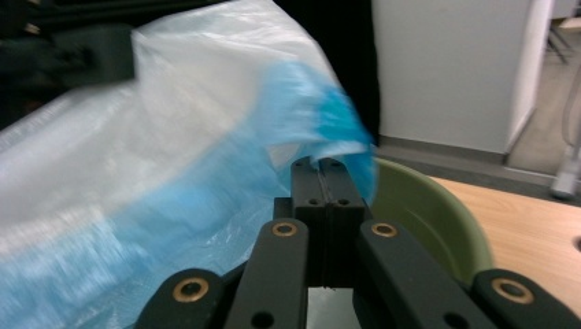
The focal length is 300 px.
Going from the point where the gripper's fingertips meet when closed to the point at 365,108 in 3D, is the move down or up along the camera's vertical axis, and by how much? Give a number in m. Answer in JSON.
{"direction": "up", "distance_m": 0.349}

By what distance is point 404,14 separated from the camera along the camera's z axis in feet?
5.423

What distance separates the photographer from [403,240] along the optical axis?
0.068 m

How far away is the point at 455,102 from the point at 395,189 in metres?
1.716

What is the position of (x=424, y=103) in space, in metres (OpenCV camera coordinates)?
(0.808, -0.363, 1.788)

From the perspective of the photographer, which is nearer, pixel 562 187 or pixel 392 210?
pixel 392 210

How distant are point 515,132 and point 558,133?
34.5 cm

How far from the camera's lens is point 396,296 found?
0.186 feet

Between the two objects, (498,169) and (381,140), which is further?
(381,140)

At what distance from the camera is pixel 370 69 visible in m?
1.818

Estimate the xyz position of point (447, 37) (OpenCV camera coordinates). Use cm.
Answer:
(83.4, -66.8, 156.7)

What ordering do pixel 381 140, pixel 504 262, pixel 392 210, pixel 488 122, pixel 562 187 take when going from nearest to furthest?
pixel 392 210 < pixel 504 262 < pixel 562 187 < pixel 488 122 < pixel 381 140

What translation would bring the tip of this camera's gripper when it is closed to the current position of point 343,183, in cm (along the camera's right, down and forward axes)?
(0.8, -0.1, -1.9)

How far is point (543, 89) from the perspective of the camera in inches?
97.74

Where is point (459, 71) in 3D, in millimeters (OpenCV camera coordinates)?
(917, -496, 1599)

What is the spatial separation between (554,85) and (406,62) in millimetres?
1737

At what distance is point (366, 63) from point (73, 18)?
128.3 cm

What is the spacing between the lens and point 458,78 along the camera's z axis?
1614mm

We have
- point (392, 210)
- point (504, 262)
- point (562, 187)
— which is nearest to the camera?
point (392, 210)

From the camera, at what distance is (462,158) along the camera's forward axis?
1.766 meters

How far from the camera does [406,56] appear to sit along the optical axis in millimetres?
1743

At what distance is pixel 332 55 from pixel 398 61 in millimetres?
491

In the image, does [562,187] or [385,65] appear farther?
[385,65]

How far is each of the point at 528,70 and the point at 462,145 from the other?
51.8 centimetres

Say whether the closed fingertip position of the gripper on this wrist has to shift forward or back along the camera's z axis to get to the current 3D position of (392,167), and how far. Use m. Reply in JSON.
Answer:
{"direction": "forward", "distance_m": 0.118}

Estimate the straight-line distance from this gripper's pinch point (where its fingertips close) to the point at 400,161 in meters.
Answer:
1.917

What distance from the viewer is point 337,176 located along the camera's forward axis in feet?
0.327
